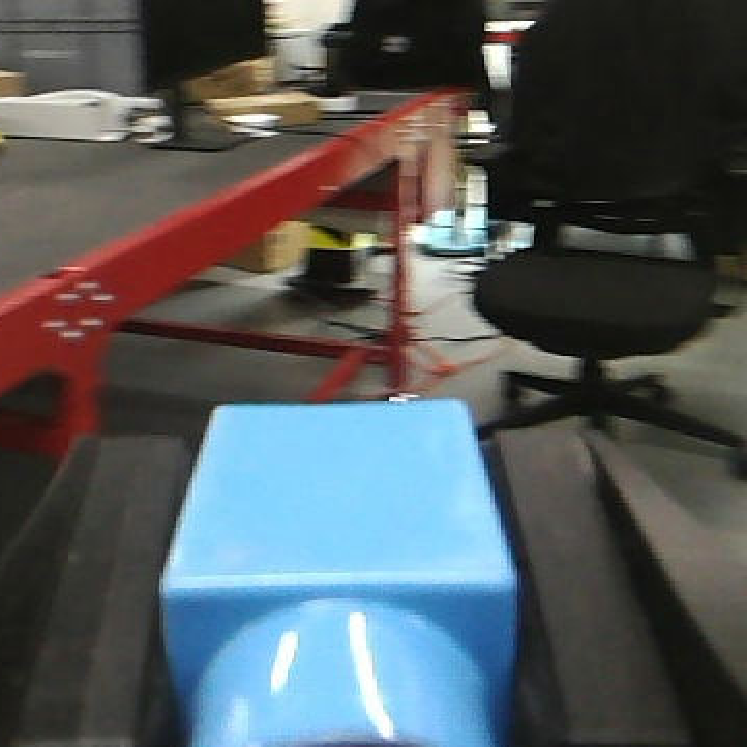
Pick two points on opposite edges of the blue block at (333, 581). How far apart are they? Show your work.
Actual size ≈ 2.9 cm
Opposite edges: (162, 581), (516, 581)
Size in the image = 516 − 162 = 354 px
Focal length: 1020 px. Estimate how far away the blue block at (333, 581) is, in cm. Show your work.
Distance = focal length × actual size / size in the image = 1020 × 2.9 / 354 = 8.4 cm
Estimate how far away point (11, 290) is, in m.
1.08
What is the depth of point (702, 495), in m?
2.60
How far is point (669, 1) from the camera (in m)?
2.48
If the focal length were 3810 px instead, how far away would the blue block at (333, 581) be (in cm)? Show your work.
Distance = focal length × actual size / size in the image = 3810 × 2.9 / 354 = 31.2 cm
